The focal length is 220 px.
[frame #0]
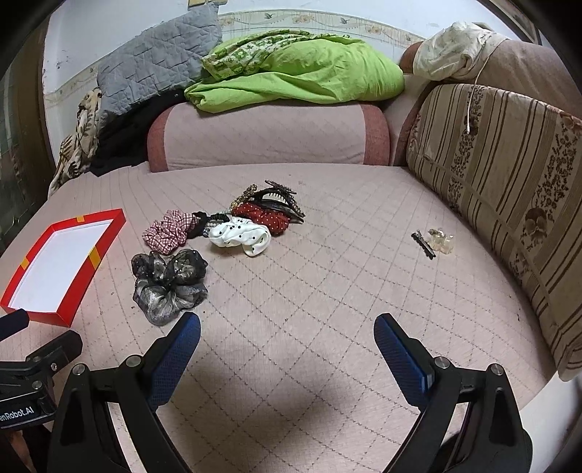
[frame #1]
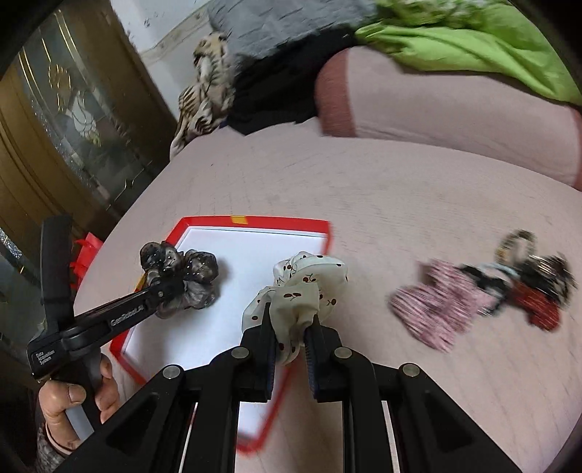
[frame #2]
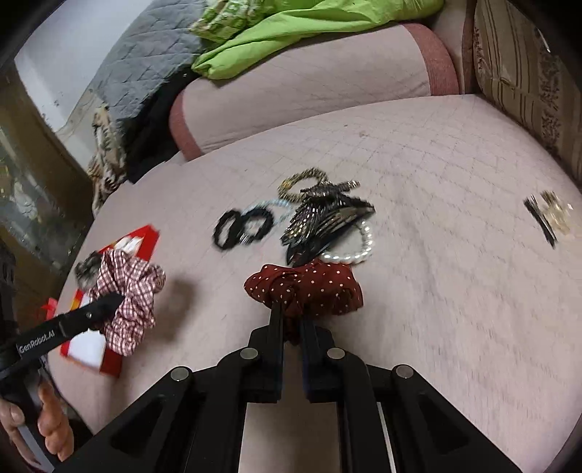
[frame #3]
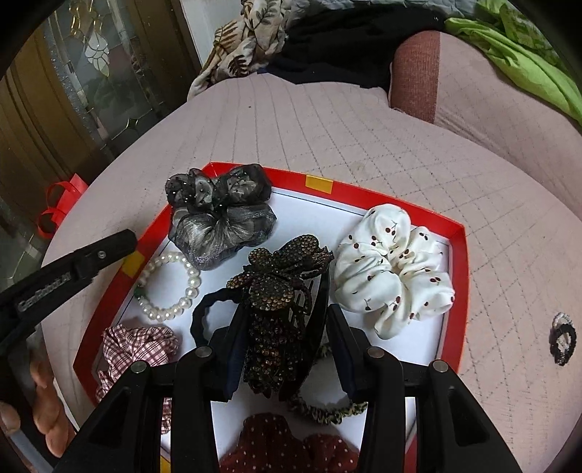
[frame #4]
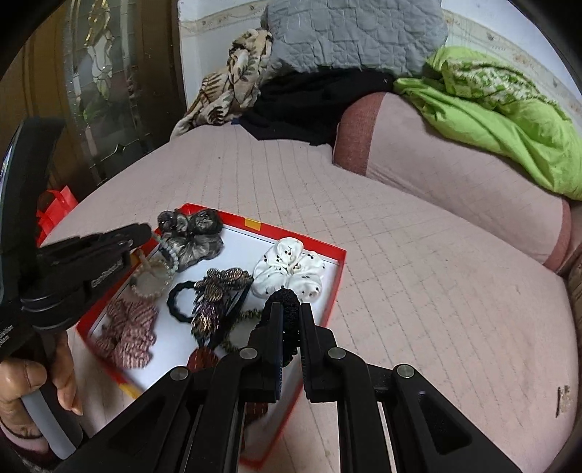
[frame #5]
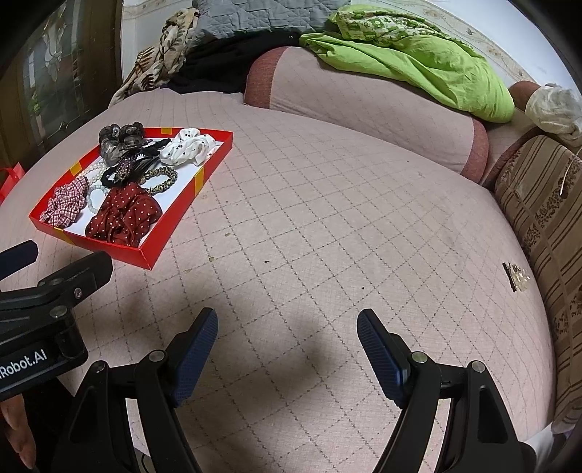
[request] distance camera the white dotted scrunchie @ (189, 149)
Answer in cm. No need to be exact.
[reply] 26
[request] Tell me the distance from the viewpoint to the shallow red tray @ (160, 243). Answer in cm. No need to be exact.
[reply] 19
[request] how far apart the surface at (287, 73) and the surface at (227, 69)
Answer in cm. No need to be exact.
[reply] 21
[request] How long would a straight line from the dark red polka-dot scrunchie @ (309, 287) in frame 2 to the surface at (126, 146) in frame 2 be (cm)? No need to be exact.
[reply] 92
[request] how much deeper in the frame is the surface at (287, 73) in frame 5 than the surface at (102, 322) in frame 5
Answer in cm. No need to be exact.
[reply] 34
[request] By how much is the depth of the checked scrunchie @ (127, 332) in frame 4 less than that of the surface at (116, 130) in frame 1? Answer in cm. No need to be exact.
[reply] 53
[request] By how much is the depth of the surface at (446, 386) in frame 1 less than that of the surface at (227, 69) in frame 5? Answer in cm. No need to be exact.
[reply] 38
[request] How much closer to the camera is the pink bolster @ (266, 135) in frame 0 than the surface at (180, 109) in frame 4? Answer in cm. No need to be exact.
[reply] 30
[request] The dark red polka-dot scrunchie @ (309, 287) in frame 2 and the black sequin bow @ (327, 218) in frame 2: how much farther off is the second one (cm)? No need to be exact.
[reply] 6
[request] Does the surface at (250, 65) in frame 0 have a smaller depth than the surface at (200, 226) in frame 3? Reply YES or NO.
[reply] NO.
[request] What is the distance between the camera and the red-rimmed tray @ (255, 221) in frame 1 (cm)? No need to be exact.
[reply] 31
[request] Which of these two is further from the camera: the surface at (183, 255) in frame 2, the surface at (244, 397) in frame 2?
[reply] surface at (183, 255) in frame 2
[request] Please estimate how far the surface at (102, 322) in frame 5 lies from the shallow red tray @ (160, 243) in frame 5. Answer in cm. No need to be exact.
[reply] 10
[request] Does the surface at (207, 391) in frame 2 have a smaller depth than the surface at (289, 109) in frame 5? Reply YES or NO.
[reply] YES.
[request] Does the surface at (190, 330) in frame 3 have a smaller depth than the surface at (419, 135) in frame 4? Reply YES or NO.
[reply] YES.
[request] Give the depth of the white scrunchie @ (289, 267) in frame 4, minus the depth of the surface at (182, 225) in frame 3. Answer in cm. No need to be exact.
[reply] 10
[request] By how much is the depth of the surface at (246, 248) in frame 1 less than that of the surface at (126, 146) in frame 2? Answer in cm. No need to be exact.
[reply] 33
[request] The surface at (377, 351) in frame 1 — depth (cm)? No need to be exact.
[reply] 18
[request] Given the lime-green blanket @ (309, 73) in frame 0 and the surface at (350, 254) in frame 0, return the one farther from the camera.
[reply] lime-green blanket @ (309, 73) in frame 0
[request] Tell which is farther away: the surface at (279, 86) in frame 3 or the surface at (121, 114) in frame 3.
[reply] surface at (121, 114) in frame 3
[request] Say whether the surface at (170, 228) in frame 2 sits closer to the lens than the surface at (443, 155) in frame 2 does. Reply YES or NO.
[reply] NO.
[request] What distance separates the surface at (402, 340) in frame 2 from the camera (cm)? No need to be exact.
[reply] 14
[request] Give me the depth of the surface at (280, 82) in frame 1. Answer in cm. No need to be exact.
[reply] 47
